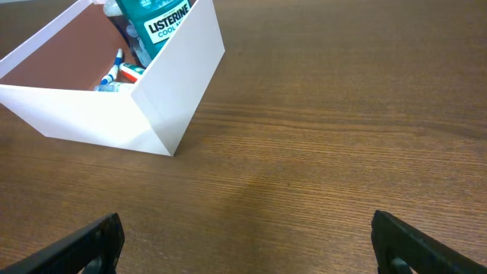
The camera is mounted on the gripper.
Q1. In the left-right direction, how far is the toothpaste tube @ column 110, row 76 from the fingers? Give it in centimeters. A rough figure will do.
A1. left: 18cm

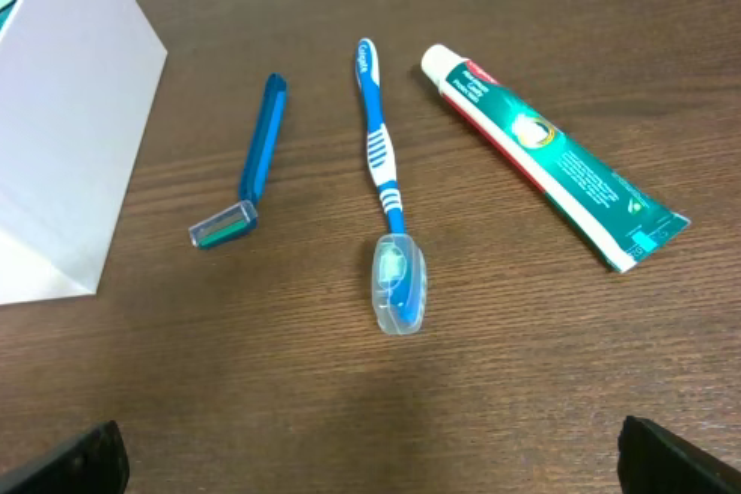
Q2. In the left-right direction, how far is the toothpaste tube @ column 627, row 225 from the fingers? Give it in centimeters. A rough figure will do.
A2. right: 10cm

